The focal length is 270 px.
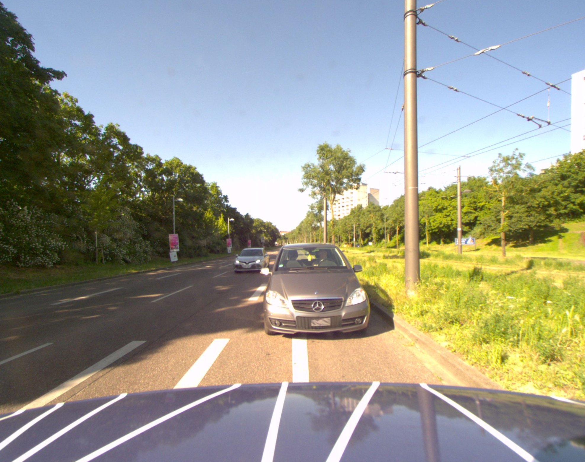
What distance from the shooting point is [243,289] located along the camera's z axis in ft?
34.3

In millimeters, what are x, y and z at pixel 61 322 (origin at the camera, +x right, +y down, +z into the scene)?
(-5528, 2188, 6162)

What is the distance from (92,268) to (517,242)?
48.5 m

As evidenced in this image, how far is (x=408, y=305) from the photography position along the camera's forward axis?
19.9 feet

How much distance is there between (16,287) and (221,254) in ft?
100.0

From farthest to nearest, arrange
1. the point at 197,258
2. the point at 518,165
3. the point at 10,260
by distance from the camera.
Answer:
the point at 197,258 > the point at 518,165 > the point at 10,260

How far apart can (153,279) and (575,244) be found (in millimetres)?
44184

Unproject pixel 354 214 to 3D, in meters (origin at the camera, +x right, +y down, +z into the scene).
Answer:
(13.32, -3.33, 58.82)

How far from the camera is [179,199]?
2479 centimetres

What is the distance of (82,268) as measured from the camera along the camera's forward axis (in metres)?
16.6

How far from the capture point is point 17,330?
5696mm

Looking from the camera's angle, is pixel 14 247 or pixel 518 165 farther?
pixel 518 165

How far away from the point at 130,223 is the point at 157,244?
4.26 metres

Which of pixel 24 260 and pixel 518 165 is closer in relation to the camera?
pixel 24 260

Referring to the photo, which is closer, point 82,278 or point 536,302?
point 536,302

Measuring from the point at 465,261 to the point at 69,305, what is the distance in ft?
70.4

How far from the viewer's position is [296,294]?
14.0ft

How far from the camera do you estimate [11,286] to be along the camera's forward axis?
37.3 feet

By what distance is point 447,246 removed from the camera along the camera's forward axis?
49012 mm

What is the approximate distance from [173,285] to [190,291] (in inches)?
93.8

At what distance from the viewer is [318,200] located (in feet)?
102

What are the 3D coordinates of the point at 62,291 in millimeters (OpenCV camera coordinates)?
(-10087, 2640, 11343)

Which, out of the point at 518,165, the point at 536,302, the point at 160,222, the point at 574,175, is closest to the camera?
the point at 536,302
